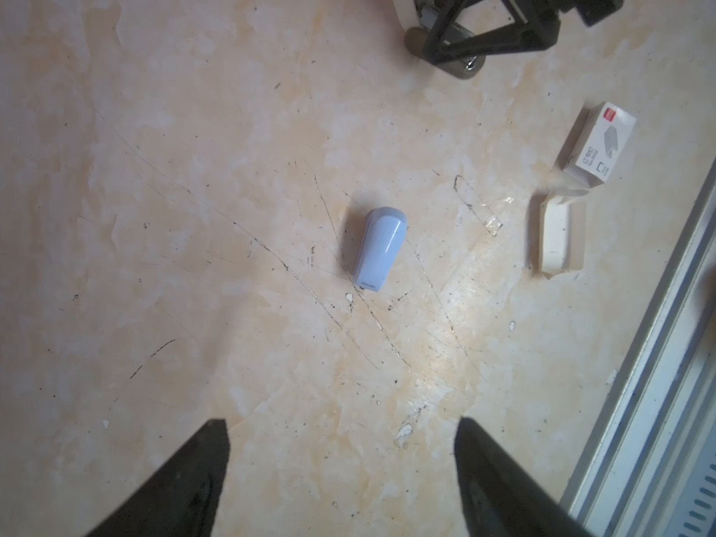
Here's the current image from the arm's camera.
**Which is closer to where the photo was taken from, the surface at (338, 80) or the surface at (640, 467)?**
The surface at (338, 80)

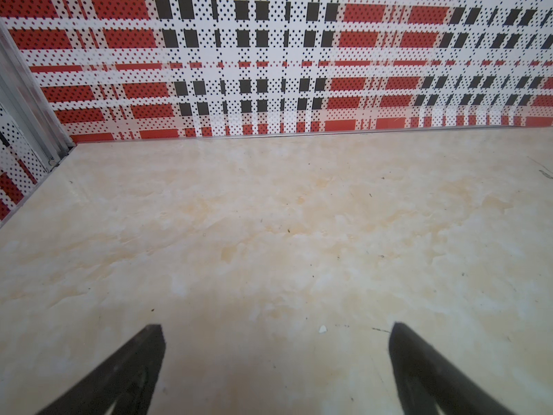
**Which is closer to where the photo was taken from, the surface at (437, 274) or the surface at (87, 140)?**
The surface at (437, 274)

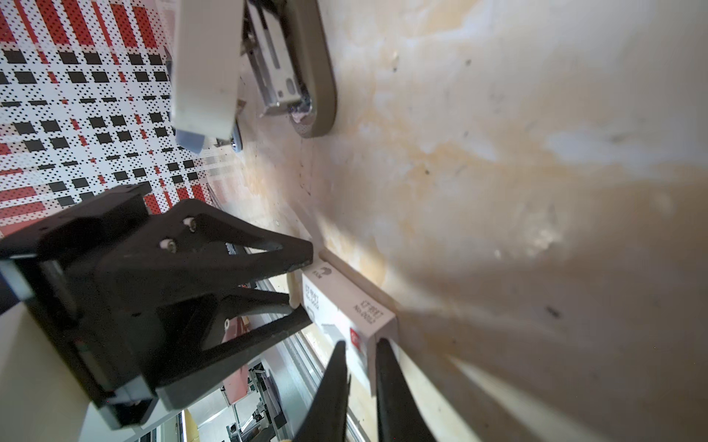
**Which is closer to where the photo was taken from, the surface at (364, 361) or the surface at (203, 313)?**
The surface at (364, 361)

